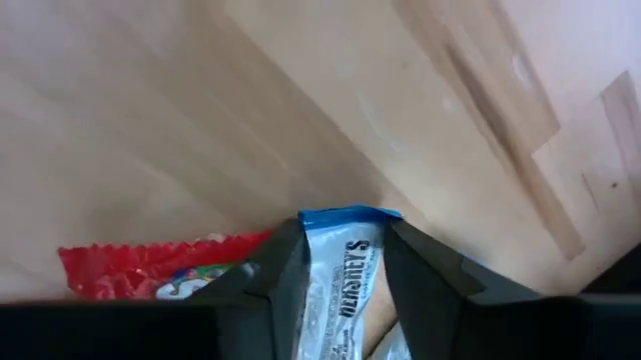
If the blue-and-white wrapper seen at (344,275) rolls and bumps the red packet seen at (151,270), does the red packet seen at (151,270) get pushed right or left as the camera sees it?
Answer:
left
From the camera's view, can you rule out the blue-and-white wrapper seen at (344,275) being to the right of the red packet seen at (151,270)?
Answer:
no
